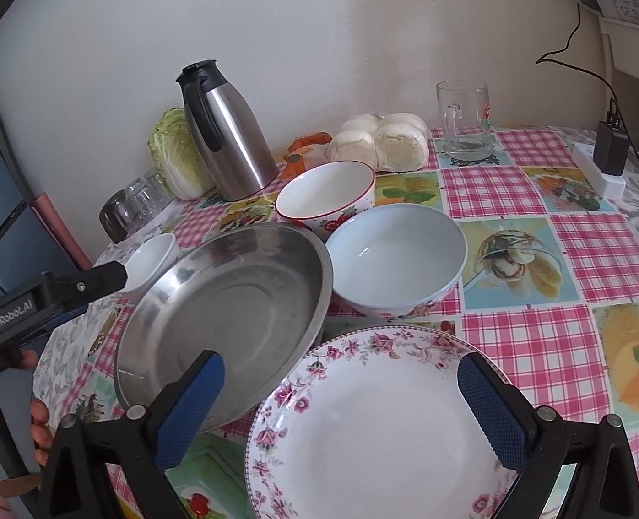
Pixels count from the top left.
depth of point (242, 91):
55 centimetres
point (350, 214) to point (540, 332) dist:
20 centimetres
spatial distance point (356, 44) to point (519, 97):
35 centimetres
